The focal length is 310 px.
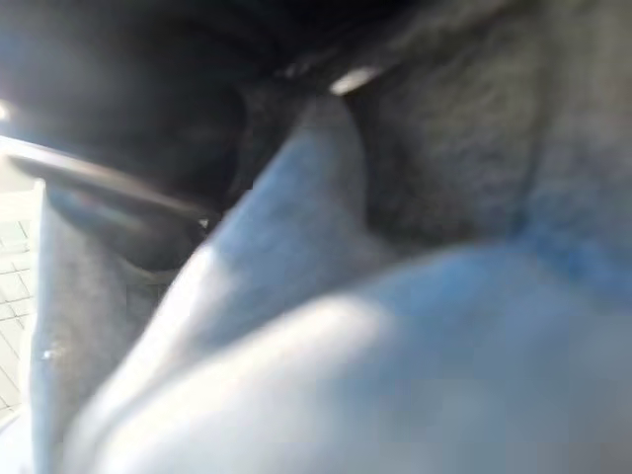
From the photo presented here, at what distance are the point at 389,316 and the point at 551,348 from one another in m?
0.03

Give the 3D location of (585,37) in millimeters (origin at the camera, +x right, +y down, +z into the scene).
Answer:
(52, -39, 55)

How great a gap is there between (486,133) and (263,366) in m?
0.07

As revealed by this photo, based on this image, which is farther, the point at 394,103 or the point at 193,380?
the point at 394,103

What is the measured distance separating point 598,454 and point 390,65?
0.08m

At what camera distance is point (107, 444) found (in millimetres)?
51

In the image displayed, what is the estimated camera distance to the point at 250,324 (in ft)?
0.20

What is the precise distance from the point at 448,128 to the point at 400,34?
0.03 metres

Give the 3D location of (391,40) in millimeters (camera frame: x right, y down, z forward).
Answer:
(22, -51, 75)

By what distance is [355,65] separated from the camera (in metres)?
0.08

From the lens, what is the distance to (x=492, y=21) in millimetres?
65

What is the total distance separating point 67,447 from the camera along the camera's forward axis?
6.6 centimetres

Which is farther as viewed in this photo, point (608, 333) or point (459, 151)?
point (459, 151)

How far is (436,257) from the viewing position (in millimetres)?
62

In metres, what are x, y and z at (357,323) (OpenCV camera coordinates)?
(0.010, 0.012, 0.054)

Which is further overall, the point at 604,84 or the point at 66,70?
the point at 66,70

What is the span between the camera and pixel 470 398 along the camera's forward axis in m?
0.04

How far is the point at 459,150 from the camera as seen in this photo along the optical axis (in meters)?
0.07

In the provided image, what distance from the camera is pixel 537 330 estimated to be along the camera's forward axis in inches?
2.01

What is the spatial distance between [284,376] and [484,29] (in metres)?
0.08
